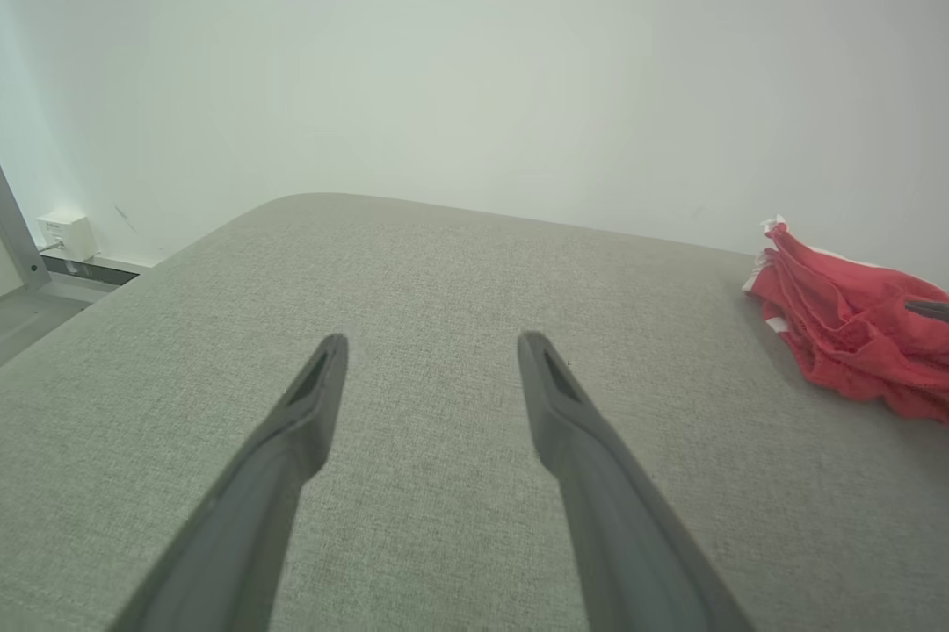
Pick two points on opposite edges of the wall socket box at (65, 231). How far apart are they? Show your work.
Real size ≈ 10.7 cm
Endpoints: (59, 210), (75, 259)
Apparent size = √((75 - 59)² + (259 - 210)²) = 52 px
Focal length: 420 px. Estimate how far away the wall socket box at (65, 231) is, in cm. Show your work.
Distance = focal length · real size / apparent size = 420 · 10.7 / 52 = 86.4 cm
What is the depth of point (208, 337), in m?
0.289
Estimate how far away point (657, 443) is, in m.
0.231
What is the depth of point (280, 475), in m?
0.071
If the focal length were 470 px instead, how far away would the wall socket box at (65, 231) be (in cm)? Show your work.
Distance = focal length · real size / apparent size = 470 · 10.7 / 52 = 96.7 cm
